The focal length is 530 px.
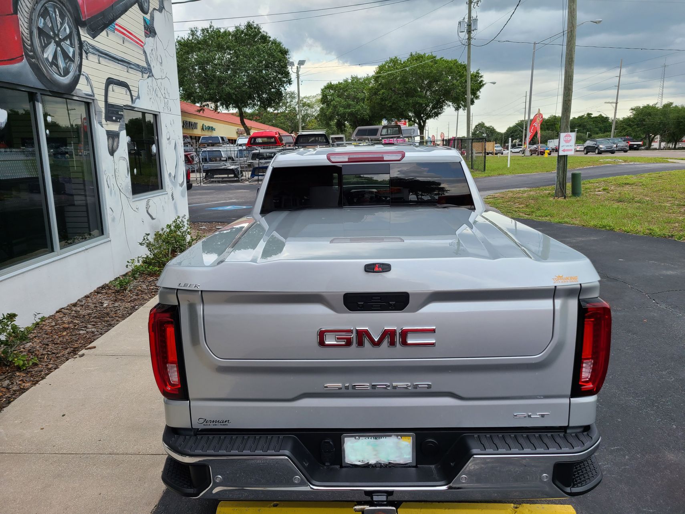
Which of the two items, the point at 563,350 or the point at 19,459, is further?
the point at 19,459

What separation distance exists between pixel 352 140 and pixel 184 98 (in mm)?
18646

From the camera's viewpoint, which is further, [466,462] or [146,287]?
[146,287]

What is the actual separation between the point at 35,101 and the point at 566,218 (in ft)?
37.4

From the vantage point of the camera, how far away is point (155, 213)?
9.82 metres

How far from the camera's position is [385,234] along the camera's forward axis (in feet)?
10.0

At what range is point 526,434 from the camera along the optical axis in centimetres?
227

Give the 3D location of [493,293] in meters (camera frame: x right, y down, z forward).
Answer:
(0.62, 0.15, 2.17)

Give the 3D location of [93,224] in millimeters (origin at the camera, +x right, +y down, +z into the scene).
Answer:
(-3581, -467, 7652)

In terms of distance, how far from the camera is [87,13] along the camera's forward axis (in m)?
7.30

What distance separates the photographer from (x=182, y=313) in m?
2.24

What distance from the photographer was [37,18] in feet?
19.8

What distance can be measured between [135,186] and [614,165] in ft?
86.2

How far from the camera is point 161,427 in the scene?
395 centimetres

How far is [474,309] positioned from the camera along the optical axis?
85.6 inches

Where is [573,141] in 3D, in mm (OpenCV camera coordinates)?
(6991, -3499, 16109)

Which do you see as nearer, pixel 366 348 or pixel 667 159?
pixel 366 348

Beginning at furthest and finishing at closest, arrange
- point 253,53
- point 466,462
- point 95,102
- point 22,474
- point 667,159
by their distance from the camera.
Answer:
point 253,53 > point 667,159 > point 95,102 > point 22,474 > point 466,462

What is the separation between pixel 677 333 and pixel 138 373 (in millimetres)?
5471

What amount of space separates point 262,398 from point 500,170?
28772 mm

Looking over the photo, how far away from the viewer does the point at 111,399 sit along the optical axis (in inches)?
172

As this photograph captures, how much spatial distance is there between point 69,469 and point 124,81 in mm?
6778

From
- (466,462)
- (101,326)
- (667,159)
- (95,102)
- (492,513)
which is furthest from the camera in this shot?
(667,159)
